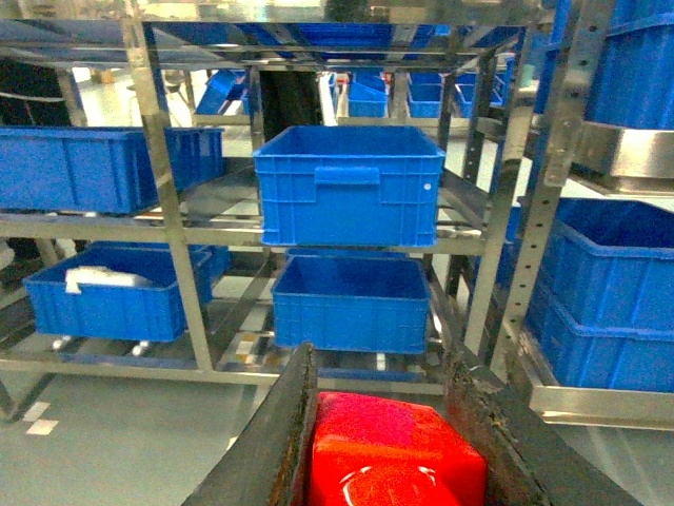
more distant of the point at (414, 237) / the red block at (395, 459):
point at (414, 237)
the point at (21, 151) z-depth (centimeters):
88.9
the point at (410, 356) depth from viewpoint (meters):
1.344
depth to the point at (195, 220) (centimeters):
97.3
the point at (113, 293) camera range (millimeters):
1140
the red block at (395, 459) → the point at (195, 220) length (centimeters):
97.6
